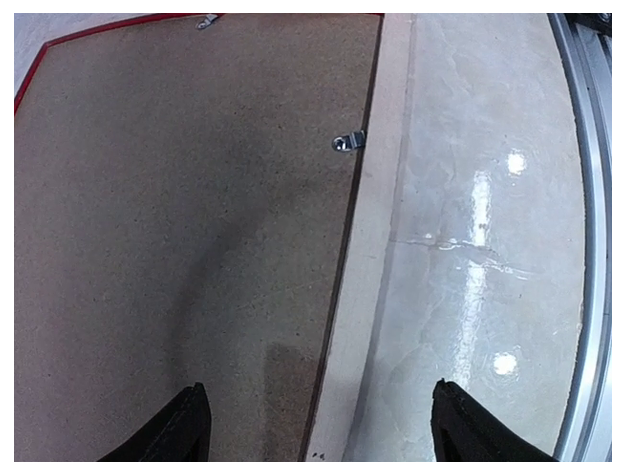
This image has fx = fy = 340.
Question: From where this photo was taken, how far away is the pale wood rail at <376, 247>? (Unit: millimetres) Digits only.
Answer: 145

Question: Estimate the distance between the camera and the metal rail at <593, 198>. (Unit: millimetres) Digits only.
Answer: 144

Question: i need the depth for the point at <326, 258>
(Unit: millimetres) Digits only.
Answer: 150

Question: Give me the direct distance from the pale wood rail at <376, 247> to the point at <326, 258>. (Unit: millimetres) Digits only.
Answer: 23

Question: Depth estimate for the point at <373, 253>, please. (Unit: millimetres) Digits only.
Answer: 145

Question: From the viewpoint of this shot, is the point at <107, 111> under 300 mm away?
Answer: yes

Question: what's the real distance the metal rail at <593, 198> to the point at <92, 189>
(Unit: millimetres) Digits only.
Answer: 296

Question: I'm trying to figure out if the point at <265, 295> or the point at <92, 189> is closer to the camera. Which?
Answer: point at <265, 295>

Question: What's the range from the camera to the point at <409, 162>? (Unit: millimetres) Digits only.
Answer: 162

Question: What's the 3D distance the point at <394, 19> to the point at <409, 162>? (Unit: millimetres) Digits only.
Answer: 91

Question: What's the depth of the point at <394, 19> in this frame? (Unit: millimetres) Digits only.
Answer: 167

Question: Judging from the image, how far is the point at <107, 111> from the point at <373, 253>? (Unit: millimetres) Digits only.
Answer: 189

